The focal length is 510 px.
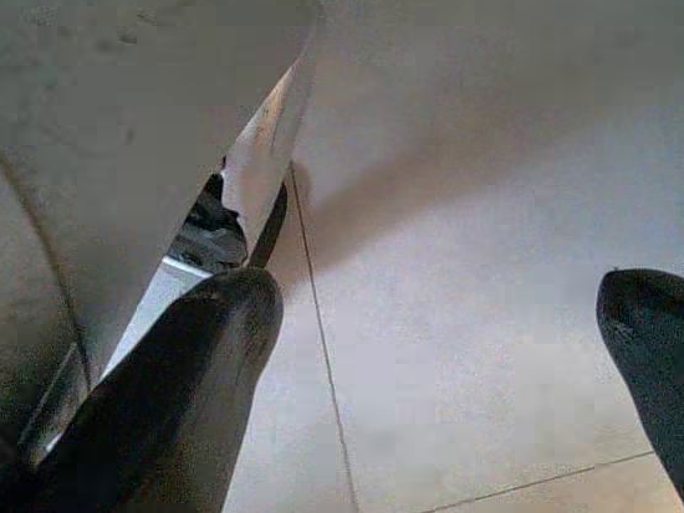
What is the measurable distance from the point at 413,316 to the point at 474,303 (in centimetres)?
7.2

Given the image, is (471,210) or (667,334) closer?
(667,334)

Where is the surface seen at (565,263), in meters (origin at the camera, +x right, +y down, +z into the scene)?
(0.261, 0.008, 0.581)

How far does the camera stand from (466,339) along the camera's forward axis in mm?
579

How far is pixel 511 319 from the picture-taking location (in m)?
0.58

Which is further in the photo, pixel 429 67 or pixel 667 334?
pixel 429 67

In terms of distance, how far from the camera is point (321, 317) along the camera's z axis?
556 millimetres

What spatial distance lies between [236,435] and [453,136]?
516 millimetres

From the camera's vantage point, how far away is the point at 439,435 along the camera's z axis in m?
0.58

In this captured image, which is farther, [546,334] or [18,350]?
[546,334]

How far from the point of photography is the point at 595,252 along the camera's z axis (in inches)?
22.99

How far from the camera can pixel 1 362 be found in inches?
2.73

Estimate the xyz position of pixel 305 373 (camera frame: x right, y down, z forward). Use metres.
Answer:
(-0.040, 0.128, 0.560)

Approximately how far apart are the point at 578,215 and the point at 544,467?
0.30 m

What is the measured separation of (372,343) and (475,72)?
1.062 ft

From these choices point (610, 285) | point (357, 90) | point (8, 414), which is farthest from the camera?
point (357, 90)

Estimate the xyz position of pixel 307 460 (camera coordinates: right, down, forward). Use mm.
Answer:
(-38, 227, 572)

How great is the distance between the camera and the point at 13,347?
7.1 centimetres

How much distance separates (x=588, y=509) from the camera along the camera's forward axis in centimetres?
59.8

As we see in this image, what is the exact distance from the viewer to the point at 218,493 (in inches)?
3.02

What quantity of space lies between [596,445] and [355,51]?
1.749 feet

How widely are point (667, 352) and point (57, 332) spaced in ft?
0.31

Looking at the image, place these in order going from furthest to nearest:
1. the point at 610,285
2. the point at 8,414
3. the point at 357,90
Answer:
the point at 357,90, the point at 610,285, the point at 8,414
